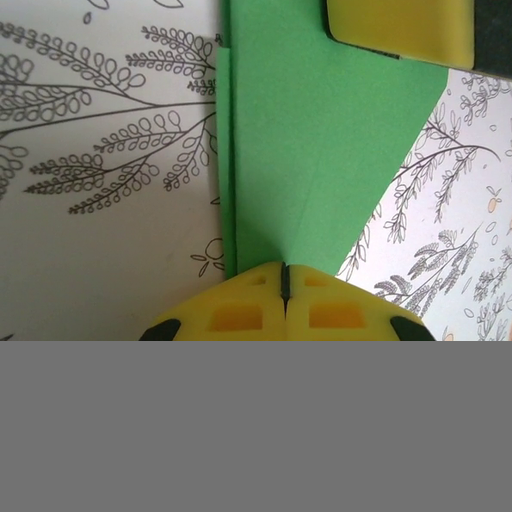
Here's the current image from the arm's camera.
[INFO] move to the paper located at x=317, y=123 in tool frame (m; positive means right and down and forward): 0.009, -0.039, 0.021
